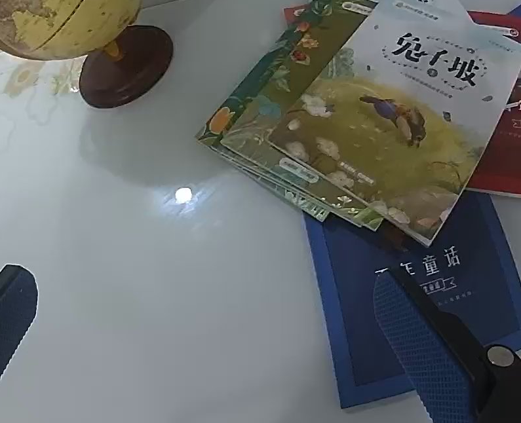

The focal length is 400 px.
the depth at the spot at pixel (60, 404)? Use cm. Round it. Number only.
32
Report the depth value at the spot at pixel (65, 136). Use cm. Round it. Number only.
45
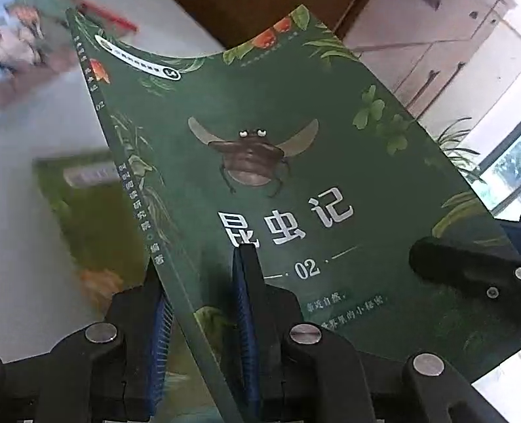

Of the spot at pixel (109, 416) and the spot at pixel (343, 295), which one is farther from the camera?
spot at pixel (343, 295)
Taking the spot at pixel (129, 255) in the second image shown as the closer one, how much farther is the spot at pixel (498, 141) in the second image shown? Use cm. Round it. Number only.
121
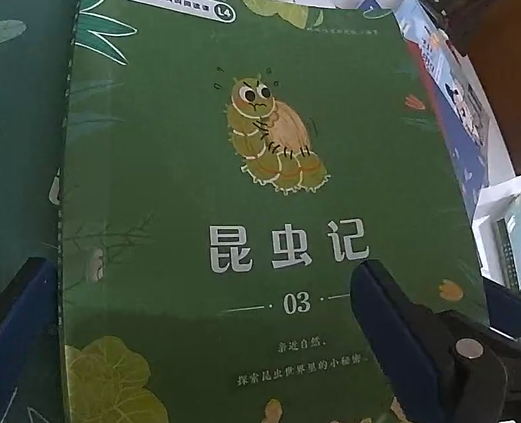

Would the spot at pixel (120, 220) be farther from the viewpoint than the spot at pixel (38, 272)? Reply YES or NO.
YES.
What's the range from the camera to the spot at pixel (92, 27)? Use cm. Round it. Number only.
12
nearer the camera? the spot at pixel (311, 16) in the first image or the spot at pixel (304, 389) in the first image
spot at pixel (304, 389) in the first image
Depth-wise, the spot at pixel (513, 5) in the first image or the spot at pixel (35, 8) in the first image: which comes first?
spot at pixel (35, 8) in the first image
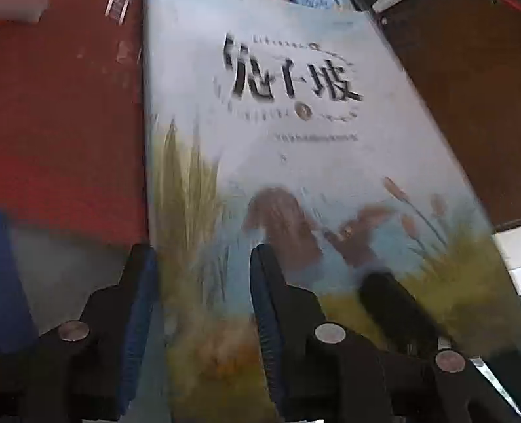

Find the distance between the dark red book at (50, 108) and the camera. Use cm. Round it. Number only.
11
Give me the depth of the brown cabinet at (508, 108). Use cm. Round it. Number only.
45
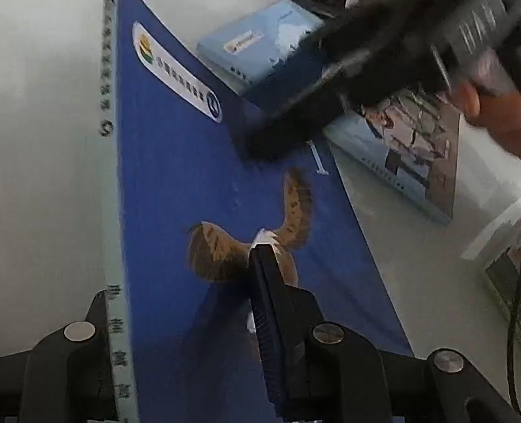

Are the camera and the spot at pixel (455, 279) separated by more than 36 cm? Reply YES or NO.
NO.
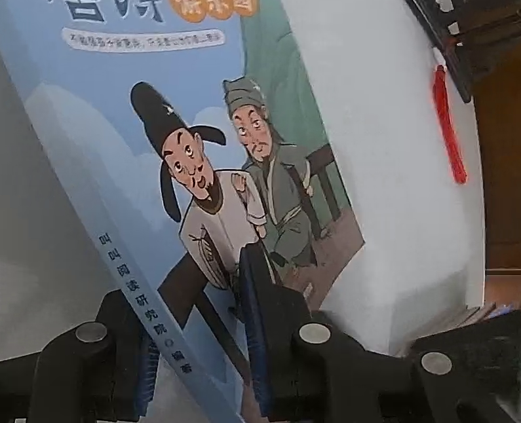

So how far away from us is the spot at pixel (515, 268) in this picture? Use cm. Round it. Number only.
45
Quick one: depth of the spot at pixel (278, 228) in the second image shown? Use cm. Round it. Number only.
15
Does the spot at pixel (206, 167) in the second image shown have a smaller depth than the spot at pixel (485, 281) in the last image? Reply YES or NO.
YES.
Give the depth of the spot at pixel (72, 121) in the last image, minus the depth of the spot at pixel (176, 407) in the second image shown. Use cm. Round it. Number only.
-9
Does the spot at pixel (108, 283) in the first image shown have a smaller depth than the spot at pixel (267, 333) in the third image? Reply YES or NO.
NO.
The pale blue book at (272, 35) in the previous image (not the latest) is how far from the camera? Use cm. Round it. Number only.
31
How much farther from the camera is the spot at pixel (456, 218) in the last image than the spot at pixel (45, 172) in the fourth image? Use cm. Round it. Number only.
27
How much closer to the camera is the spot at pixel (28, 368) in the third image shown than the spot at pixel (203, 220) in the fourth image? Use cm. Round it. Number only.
5
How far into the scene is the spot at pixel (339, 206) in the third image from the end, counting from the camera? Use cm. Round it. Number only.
19
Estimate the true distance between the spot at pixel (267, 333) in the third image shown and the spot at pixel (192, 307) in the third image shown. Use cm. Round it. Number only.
3
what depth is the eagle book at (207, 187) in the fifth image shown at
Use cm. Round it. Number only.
12
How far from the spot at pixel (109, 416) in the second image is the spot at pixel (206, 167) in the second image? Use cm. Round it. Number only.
9
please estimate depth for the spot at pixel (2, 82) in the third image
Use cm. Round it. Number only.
11
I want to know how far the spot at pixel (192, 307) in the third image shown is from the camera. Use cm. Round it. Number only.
12
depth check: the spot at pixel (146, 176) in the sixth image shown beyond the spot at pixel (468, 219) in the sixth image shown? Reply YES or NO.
NO.
